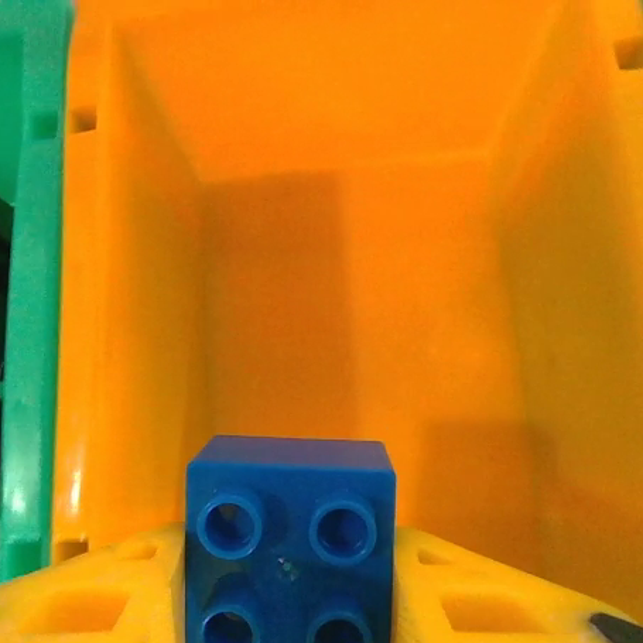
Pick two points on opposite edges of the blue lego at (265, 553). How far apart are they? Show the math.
True size ≈ 3.1 cm
Opposite edges: (186, 551), (393, 557)
Apparent size = √((393 − 186)² + (557 − 551)²) = 207 px
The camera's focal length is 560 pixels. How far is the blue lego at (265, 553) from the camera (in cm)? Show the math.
Distance = focal length × true size / apparent size = 560 × 3.1 / 207 = 8.4 cm
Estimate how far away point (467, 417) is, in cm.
16.9
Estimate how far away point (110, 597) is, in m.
0.070
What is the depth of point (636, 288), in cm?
10.2
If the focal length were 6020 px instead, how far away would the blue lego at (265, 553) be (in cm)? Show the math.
Distance = focal length × true size / apparent size = 6020 × 3.1 / 207 = 90.2 cm
